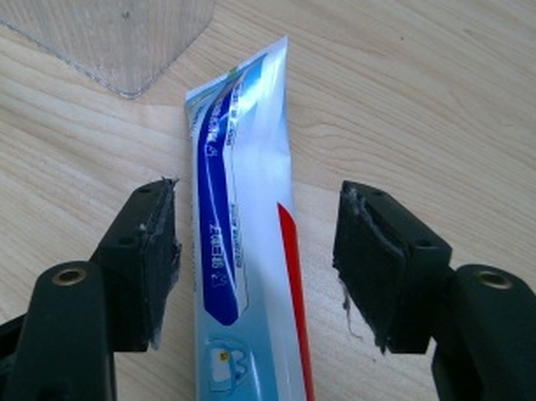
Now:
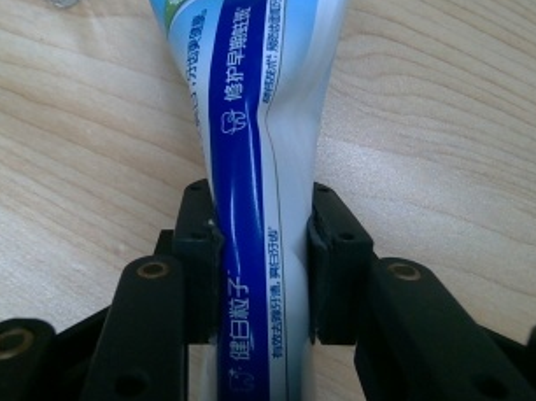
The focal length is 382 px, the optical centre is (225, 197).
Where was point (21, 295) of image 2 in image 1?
hidden
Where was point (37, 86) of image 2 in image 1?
[110, 144]
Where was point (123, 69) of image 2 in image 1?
[169, 136]
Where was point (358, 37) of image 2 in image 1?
[319, 125]
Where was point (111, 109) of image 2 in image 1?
[160, 160]
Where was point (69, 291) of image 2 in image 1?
hidden
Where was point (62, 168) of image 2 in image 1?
[124, 196]
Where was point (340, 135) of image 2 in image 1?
[314, 183]
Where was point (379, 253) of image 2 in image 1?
hidden
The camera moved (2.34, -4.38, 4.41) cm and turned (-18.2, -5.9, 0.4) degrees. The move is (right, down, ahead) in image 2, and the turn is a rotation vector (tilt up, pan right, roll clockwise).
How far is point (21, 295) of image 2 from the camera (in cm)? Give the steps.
Match in image 1: hidden, so can't triangulate
Estimated depth ~ 11.4 cm
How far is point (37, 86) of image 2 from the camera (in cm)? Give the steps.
Match in image 1: (110, 144)
Lens distortion: small
Corrected for the turn = (110, 144) rotated by (18.2, 5.9, -0.4) degrees = (142, 14)
Parallax in x = 142 - 37 = 105 px
Pixels from centre = 142 - 225 = -83 px
Depth = (focal length * move right - pixels from centre * move ahead) / parallax = (382 * 2.34 - (-83) * 4.41) / 105 = (893.88 - (-366.03)) / 105 = 1259.91 / 105 = 12.0 cm
